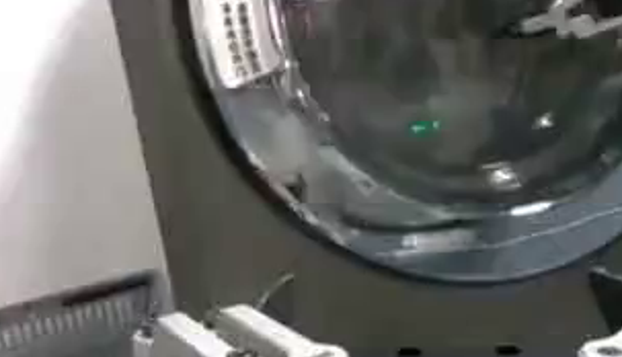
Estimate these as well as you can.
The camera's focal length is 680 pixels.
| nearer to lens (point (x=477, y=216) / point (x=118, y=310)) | point (x=477, y=216) |
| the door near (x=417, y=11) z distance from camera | 666 millimetres |
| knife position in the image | no knife in view |
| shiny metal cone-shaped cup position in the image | can't see any shiny metal cone-shaped cup |
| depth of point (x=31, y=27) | 1541 millimetres |
